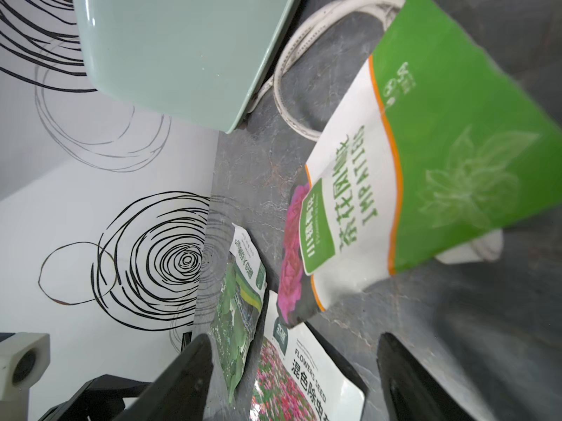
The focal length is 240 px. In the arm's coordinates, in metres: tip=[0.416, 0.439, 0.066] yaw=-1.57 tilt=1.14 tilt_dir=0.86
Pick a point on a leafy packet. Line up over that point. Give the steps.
Leafy packet: at (304, 388)
Where the gripper would land: (382, 325)
Offset right in the image ≈ -0.068 m
Offset up in the image ≈ -0.055 m
Image right, in the arm's axes = (cos(yaw), sin(yaw)) = (cos(-1.57), sin(-1.57)) = (0.001, -1.000)
Image up, in the arm's axes = (-sin(yaw), cos(yaw)) = (1.000, 0.001)
Move = offset right * image right + offset up * image up = -0.068 * (0.001, -1.000) + (-0.055) * (1.000, 0.001) = (-0.055, 0.068) m
Goal = tip + move = (0.416, 0.439) + (-0.055, 0.068) = (0.361, 0.507) m
Distance to move = sqrt((-0.055)^2 + 0.068^2) = 0.087 m
Already lined up (within 0.02 m)? 0.087 >= 0.02, so no
